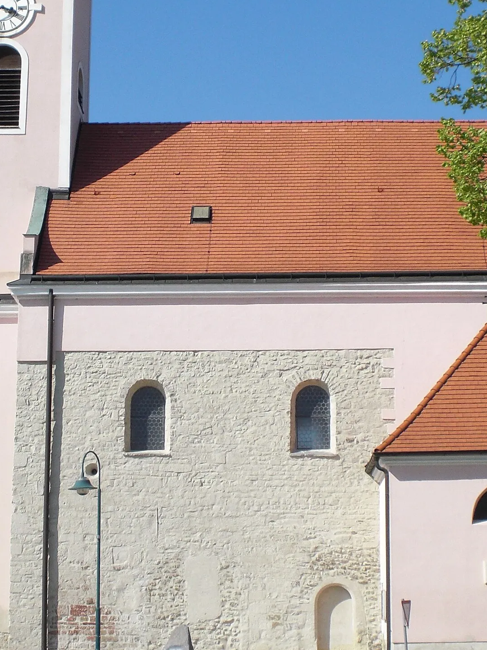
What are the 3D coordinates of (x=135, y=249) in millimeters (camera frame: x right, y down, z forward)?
(-2301, -1611, 24855)

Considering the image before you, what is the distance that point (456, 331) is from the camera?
2381cm

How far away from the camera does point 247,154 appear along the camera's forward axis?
27.1 metres

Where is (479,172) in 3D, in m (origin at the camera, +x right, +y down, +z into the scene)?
(3.22, -2.08, 15.68)

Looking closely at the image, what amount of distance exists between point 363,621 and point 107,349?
24.5 feet

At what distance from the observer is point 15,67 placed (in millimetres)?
26655

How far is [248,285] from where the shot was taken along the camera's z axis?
2405cm

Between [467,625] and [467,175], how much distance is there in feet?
28.7

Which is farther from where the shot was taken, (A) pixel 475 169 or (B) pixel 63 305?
(B) pixel 63 305

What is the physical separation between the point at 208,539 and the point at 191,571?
0.68 m

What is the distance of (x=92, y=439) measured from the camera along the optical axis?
2385 centimetres

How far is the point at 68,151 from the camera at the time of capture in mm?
26235

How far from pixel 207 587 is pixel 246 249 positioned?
22.8 feet

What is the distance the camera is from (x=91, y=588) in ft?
76.3

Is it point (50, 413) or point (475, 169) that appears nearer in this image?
point (475, 169)

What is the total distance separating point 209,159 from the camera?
26981mm

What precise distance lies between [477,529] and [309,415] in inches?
182

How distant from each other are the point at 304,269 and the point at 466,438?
17.5 feet

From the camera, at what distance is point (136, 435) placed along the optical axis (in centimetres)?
2409

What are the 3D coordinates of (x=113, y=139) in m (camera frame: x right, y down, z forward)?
(-3.08, -4.40, 27.57)

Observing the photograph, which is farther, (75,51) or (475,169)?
(75,51)
